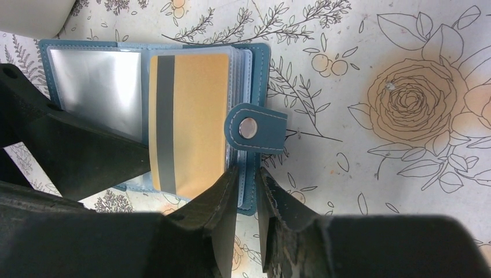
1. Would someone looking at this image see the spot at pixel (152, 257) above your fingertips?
No
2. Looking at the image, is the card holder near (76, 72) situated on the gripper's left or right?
Left
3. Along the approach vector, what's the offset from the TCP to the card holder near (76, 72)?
Approximately 5.9 cm
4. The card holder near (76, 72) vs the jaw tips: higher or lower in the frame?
Higher
